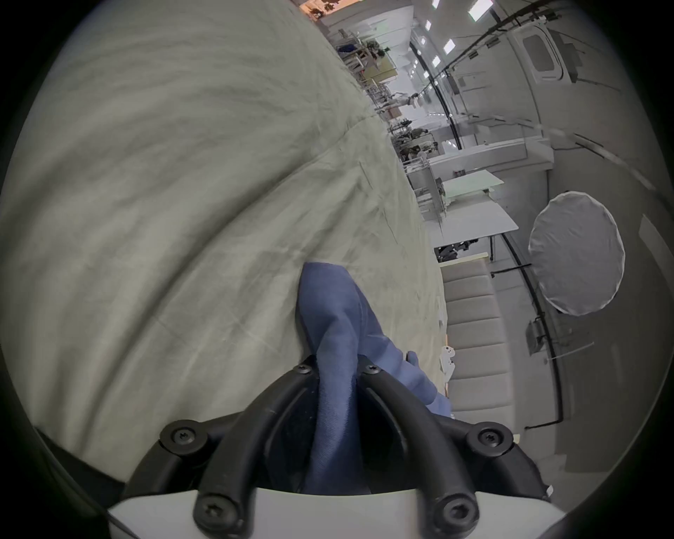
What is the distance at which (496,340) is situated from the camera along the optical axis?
2.521ft

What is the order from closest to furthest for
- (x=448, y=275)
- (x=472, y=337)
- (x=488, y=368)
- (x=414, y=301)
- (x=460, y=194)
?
(x=414, y=301) < (x=488, y=368) < (x=472, y=337) < (x=448, y=275) < (x=460, y=194)

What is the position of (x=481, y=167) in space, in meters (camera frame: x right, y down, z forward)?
(4.067, -2.895, 4.197)

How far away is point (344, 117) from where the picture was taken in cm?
29.1

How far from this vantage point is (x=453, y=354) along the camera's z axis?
755mm

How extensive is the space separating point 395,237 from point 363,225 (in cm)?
15.2

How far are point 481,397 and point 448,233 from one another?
8.999ft

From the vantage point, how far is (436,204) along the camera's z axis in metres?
3.181

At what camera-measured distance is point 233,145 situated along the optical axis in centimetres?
10.1

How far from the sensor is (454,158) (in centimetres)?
430.5

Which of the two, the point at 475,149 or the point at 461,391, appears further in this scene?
the point at 475,149

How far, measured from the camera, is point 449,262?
4.200 ft

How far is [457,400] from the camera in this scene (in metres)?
0.695

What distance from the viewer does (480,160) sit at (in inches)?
159.92

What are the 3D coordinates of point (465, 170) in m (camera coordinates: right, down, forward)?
(3.578, -2.809, 4.393)

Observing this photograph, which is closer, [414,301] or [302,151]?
[302,151]

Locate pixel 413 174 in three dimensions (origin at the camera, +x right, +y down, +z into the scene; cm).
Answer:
(200.8, -254.3, 465.6)

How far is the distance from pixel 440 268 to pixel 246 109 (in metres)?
1.428

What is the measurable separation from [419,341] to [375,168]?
0.393 m

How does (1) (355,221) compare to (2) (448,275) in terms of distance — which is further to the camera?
(2) (448,275)

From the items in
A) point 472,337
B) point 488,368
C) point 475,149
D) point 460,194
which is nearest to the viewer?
point 488,368

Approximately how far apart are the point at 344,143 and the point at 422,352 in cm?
46.3

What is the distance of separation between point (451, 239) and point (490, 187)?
1.731m
